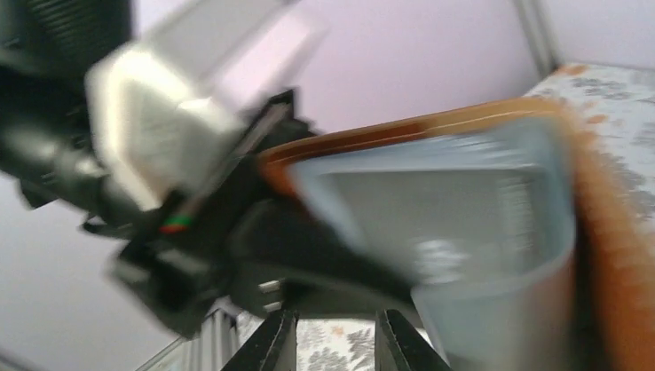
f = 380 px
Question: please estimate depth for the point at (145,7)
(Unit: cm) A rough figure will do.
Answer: 48 centimetres or so.

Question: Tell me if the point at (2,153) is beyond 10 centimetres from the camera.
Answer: Yes

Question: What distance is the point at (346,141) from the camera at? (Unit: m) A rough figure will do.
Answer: Approximately 0.11 metres.

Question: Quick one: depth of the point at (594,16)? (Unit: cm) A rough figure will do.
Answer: Its depth is about 54 centimetres.

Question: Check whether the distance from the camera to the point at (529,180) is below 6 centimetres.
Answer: No

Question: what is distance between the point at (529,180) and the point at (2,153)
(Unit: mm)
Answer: About 196 millimetres, straight-line.

